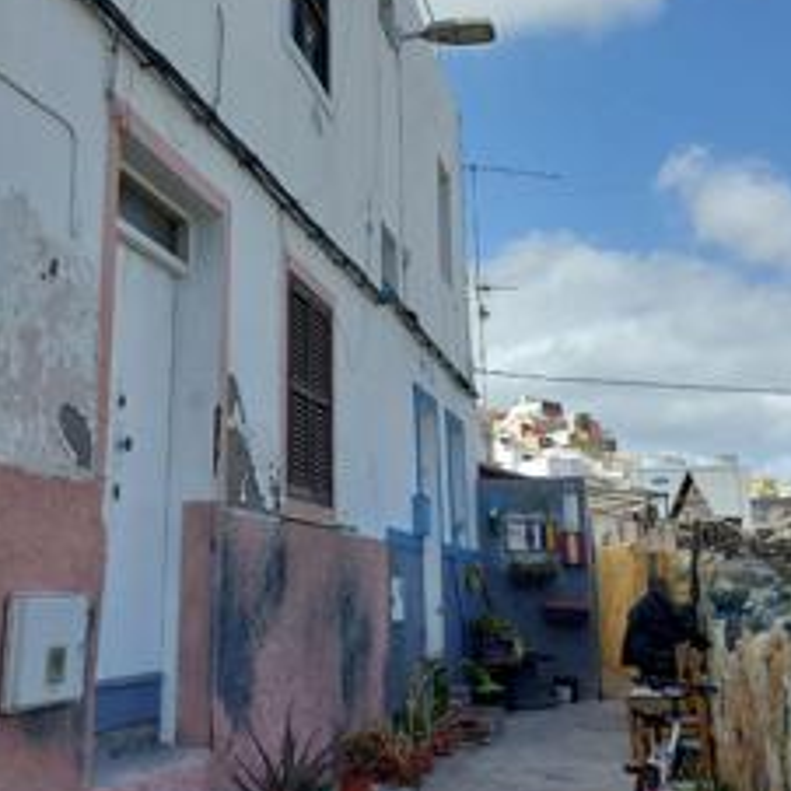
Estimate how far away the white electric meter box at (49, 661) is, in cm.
372.7
